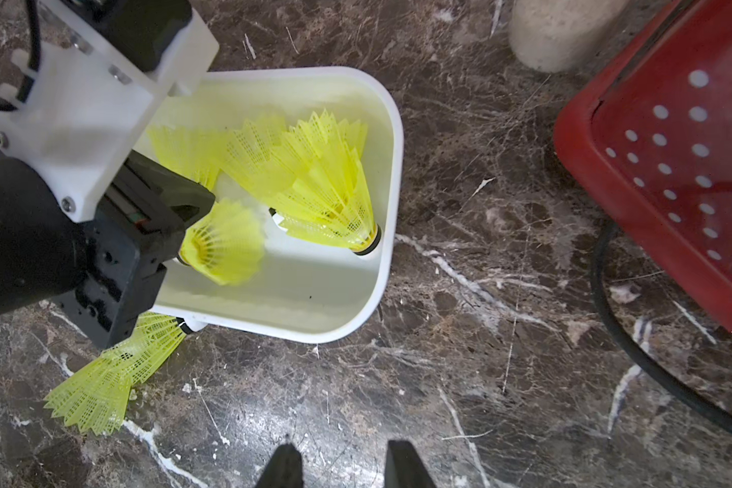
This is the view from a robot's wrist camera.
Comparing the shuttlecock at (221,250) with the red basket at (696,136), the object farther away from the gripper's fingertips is the shuttlecock.
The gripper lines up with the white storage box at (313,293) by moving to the left.
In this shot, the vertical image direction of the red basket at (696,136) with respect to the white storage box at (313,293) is up.
